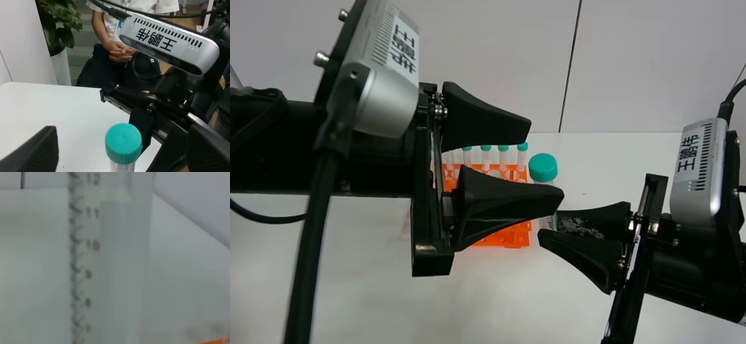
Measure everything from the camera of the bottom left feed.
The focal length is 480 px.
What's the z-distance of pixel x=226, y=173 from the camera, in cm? Looks like 83.1cm.
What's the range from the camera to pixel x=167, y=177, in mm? Its depth is about 958mm.
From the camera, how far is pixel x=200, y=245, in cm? I'd estimate 80.7cm.
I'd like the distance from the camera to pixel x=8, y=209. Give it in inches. It's 30.5in away.
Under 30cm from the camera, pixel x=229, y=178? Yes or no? no
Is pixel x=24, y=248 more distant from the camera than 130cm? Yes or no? no
